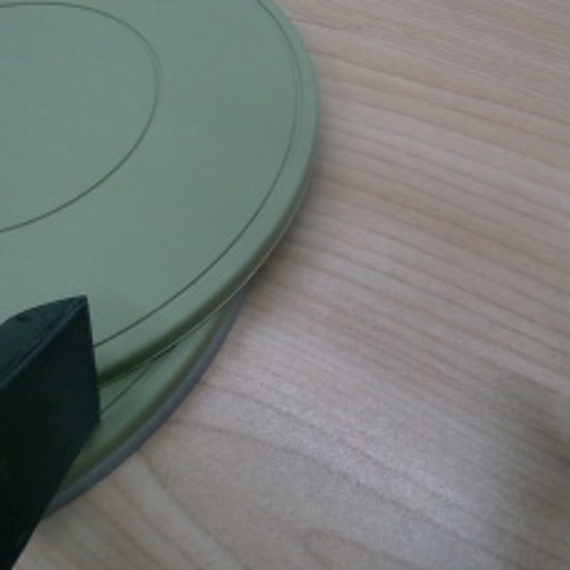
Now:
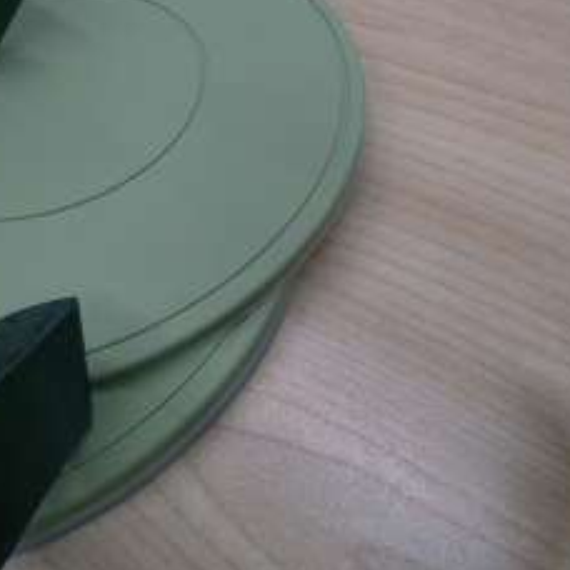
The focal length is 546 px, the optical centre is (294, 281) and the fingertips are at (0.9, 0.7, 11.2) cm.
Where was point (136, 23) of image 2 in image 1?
[86, 32]
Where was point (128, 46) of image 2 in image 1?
[84, 50]
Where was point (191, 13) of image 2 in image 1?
[145, 17]
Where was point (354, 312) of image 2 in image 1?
[306, 306]
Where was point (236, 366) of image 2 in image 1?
[188, 361]
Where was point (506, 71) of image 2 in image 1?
[459, 66]
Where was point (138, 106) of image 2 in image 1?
[93, 109]
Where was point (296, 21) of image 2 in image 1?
[248, 22]
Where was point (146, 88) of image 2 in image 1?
[100, 92]
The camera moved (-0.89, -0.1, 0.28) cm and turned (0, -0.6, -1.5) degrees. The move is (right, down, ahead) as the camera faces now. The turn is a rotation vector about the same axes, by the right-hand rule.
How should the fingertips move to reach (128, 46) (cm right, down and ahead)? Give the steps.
Same point in image 1: (84, 50)
Lens distortion: small
Without the rotation = (84, 50) rotated by (0, 0.6, 1.5) degrees = (97, 46)
Disparity in x = 97 − 128 = -31 px
Pixels from centre = 97 − 294 = -197 px
Depth = (focal length × move right − pixels from centre × move ahead) ÷ disparity = (546 × (-0.89) − (-197) × 0.28) ÷ (-31) = (-485.94 − (-55.16)) ÷ (-31) = -430.78 ÷ (-31) = 13.9 cm
Right of the camera = (x − centre x) × depth ÷ focal length = (128 − 294) × 13.9 ÷ 546 = -4.2 cm
Down from the camera = (y − centre y) × depth ÷ focal length = (46 − 281) × 13.9 ÷ 546 = -6.0 cm
Offset = (right, down, depth) − fingertips = (-4.2, -6.0, 13.9) − (0.9, 0.7, 11.2) = (-5.1, -6.7, 2.7) cm
If I closed now, would that point be between the fingertips? no
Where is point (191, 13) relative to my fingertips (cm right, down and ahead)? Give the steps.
Same point in image 1: (145, 17)
Lens distortion: small
Without the rotation = (145, 17) rotated by (0, 0.6, 1.5) degrees = (158, 14)
Disparity in x = 158 − 191 = -33 px
Pixels from centre = 158 − 294 = -136 px
Depth = (focal length × move right − pixels from centre × move ahead) ÷ disparity = (546 × (-0.89) − (-136) × 0.28) ÷ (-33) = (-485.94 − (-38.08)) ÷ (-33) = -447.86 ÷ (-33) = 13.6 cm
Right of the camera = (x − centre x) × depth ÷ focal length = (191 − 294) × 13.6 ÷ 546 = -2.6 cm
Down from the camera = (y − centre y) × depth ÷ focal length = (13 − 281) × 13.6 ÷ 546 = -6.7 cm
Offset = (right, down, depth) − fingertips = (-2.6, -6.7, 13.6) − (0.9, 0.7, 11.2) = (-3.5, -7.4, 2.4) cm
If I closed now, would that point be between the fingertips? no
